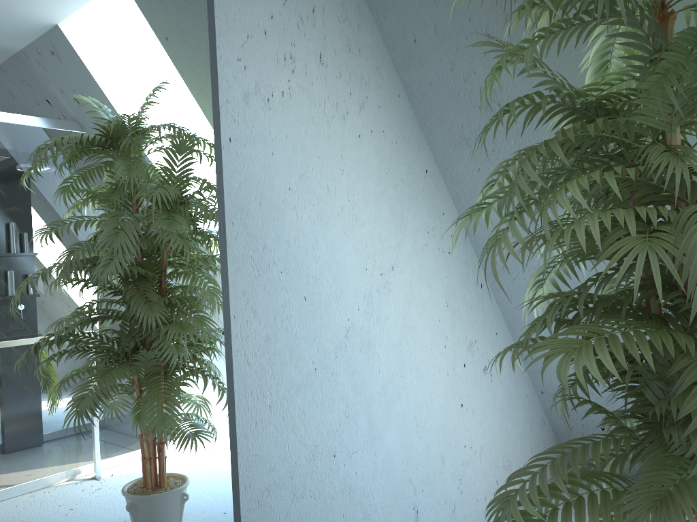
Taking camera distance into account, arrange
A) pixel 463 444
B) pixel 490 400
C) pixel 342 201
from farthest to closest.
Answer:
pixel 490 400
pixel 463 444
pixel 342 201

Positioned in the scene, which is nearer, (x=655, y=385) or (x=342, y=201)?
(x=655, y=385)

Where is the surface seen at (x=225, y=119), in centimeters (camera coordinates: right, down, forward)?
(-34, -39, 166)

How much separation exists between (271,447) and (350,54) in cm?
132

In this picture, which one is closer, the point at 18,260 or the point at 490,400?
the point at 18,260

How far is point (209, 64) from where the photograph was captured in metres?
1.65

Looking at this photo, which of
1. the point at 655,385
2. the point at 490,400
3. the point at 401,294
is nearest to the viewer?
the point at 655,385

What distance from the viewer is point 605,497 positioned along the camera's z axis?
3.52 feet

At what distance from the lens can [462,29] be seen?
204 cm

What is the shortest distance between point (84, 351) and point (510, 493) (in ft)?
3.13

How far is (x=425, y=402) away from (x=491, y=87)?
1363 millimetres

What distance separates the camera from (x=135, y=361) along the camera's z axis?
4.77ft

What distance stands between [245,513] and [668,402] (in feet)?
3.67

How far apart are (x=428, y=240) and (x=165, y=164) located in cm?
117

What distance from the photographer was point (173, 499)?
59.6 inches

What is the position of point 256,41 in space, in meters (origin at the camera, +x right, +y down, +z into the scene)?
(-0.27, -0.64, 1.76)

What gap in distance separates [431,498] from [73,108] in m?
1.85

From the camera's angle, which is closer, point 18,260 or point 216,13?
point 18,260

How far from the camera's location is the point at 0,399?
1227 millimetres

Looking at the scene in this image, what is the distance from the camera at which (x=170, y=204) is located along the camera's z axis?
1.54 meters

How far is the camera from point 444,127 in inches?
91.5

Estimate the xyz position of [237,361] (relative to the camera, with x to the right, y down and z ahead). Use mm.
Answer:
(-306, 278, 1659)

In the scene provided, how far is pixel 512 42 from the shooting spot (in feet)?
6.49
